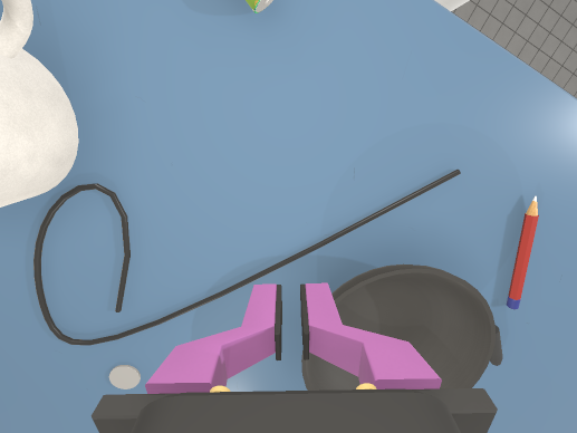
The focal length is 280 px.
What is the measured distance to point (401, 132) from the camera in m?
0.182

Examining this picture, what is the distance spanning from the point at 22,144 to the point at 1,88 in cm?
2.4

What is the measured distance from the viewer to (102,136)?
169 mm

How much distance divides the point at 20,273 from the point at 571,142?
0.386 metres

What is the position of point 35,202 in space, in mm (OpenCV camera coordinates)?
(-159, -9, 178)

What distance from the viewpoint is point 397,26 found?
0.534 feet

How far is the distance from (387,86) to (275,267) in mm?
139

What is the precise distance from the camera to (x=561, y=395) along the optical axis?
273mm

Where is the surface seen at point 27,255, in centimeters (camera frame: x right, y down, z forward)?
(-17.3, 2.5, 18.8)

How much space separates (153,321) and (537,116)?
0.301 meters

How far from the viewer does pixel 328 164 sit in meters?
0.185

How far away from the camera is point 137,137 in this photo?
0.171 metres

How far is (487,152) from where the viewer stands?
0.191 meters

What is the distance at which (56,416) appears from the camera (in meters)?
0.233
